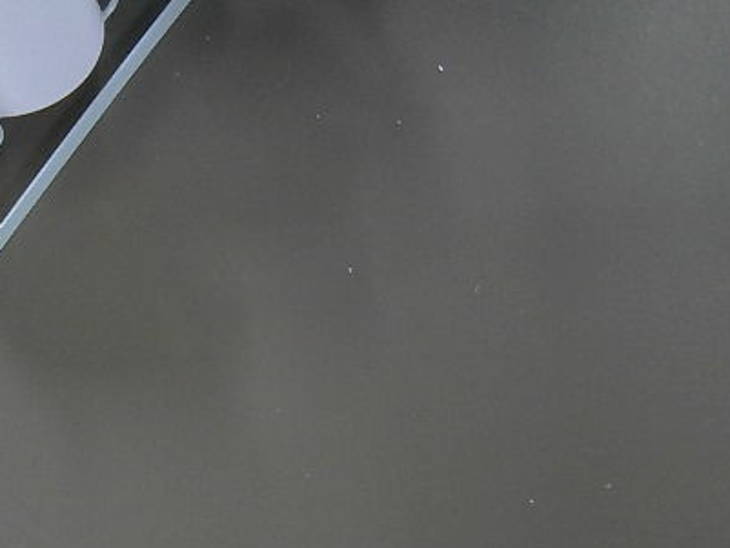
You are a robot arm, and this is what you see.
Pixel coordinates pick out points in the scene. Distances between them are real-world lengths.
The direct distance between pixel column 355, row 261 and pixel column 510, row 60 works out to 13 centimetres.
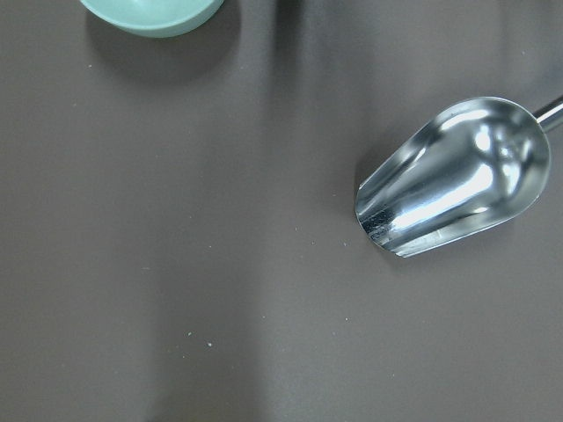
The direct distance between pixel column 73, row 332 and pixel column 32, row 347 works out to 4 centimetres.
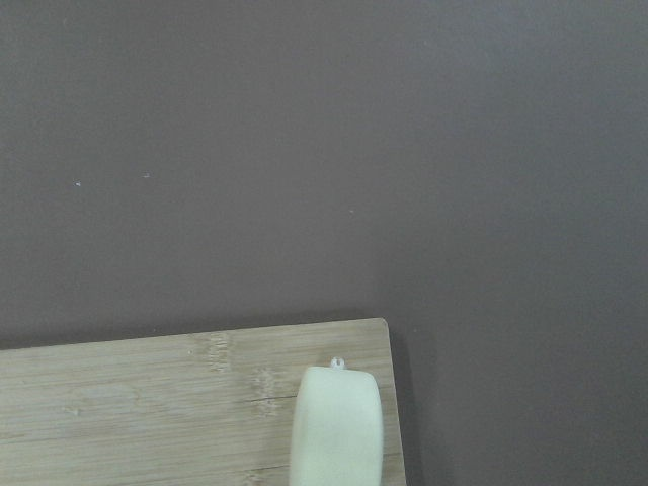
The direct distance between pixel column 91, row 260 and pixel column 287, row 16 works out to 18 centimetres.
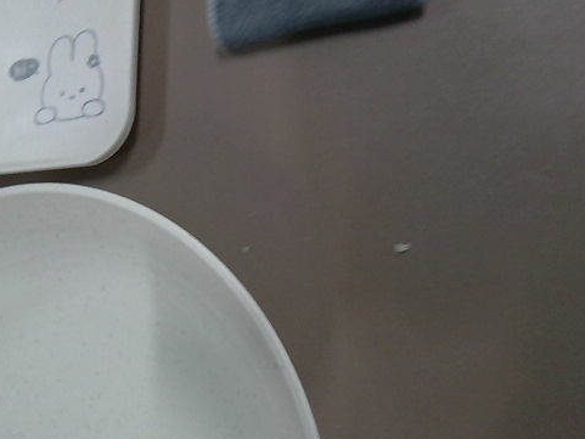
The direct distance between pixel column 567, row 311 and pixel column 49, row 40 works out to 36 centimetres.
